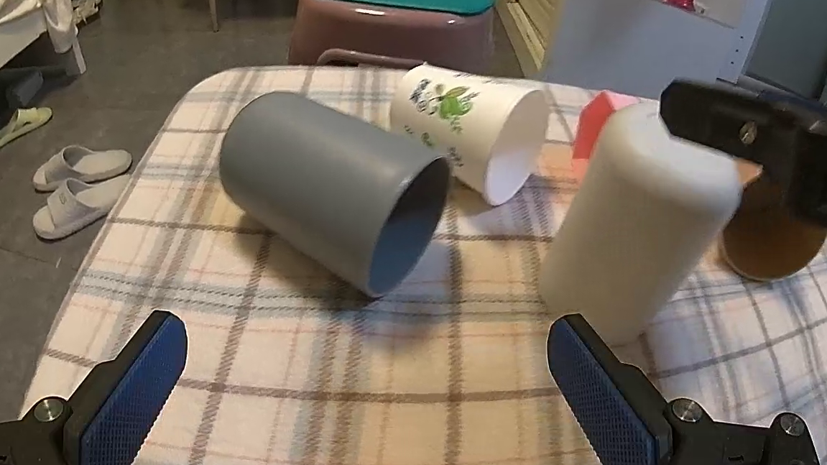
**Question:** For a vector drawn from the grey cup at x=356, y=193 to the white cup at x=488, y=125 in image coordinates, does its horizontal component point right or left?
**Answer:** right

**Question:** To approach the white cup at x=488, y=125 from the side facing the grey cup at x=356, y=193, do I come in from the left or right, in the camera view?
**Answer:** left

